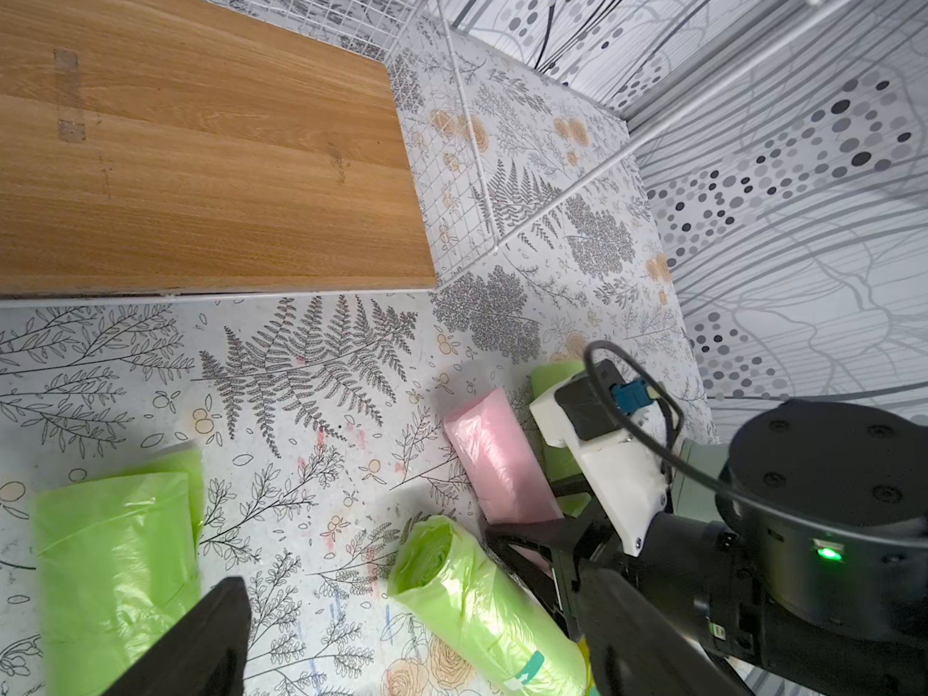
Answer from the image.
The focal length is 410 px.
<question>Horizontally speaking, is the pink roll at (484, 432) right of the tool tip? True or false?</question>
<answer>True</answer>
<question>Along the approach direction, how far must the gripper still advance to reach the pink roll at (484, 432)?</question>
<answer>6.9in</answer>
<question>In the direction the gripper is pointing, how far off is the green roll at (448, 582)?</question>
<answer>3.6in</answer>
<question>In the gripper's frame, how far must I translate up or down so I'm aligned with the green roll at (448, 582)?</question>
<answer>Down 4.9in</answer>
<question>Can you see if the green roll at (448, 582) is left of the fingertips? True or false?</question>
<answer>False</answer>
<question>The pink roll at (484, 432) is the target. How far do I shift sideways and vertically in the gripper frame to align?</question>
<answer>Right 2.0in and down 3.5in</answer>
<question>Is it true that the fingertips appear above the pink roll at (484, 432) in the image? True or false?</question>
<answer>False</answer>
